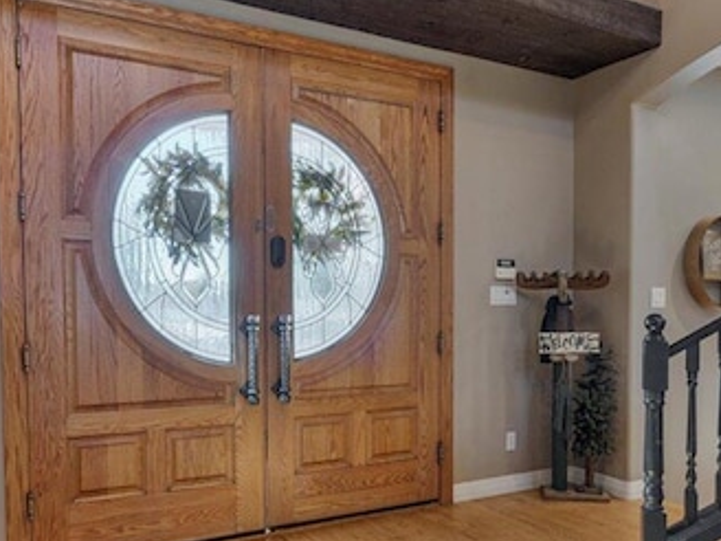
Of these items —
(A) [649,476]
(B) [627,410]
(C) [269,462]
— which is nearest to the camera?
(A) [649,476]

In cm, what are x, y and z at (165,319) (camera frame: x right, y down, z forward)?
(-91, 23, 305)

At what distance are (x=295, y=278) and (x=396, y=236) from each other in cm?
65

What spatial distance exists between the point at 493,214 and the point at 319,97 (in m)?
1.28

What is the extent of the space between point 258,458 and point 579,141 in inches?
111

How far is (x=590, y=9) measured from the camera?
11.5ft

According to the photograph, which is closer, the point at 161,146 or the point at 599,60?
the point at 161,146

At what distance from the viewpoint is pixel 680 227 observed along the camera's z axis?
4350mm

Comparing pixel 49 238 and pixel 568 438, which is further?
pixel 568 438

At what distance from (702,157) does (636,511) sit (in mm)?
2469

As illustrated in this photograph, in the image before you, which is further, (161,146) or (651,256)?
(651,256)

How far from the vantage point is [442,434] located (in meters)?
3.79

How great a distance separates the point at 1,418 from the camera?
269 centimetres

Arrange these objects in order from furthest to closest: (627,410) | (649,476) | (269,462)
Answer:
(627,410)
(269,462)
(649,476)

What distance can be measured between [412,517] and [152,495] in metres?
1.39

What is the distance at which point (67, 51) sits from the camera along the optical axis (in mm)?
2858

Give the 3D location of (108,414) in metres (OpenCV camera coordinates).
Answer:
(-1.13, 0.65, 2.91)

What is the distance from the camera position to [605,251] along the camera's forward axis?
13.3 ft

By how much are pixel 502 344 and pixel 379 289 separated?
0.93 meters

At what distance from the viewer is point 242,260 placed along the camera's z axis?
10.5ft

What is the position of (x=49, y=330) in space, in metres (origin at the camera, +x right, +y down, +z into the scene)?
(-1.33, 0.26, 2.79)

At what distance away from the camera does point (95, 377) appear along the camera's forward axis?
289cm

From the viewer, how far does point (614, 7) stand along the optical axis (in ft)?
11.8
